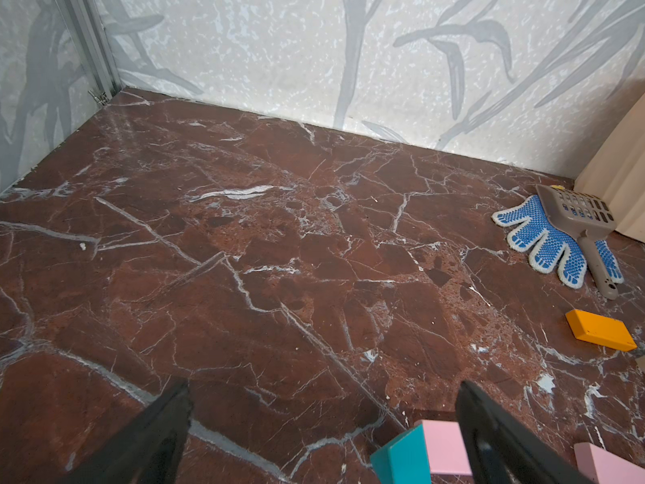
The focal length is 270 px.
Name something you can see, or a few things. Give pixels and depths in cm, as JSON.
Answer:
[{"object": "teal block", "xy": [401, 459], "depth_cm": 17.2}]

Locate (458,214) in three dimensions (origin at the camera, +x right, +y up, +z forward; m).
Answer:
(0.196, 0.037, 0.390)

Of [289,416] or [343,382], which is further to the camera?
[343,382]

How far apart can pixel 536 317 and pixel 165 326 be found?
14.86 inches

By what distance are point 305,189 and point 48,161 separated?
11.55 inches

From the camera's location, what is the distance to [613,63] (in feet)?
1.404

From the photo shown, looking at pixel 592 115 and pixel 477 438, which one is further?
pixel 592 115

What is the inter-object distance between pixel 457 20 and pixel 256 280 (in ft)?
1.472

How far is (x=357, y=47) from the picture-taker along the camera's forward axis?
422mm

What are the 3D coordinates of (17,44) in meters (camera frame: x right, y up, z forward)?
(-0.366, 0.221, 0.325)

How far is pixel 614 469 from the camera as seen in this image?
20.7 cm

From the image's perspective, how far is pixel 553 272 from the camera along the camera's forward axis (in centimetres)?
35.1

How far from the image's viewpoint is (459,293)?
30.3 centimetres

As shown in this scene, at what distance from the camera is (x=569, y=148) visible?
0.526 m

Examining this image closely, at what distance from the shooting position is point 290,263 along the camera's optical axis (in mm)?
285

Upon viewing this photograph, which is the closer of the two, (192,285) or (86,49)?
(192,285)

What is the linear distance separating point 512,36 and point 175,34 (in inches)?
20.19

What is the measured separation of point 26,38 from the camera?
0.334 meters
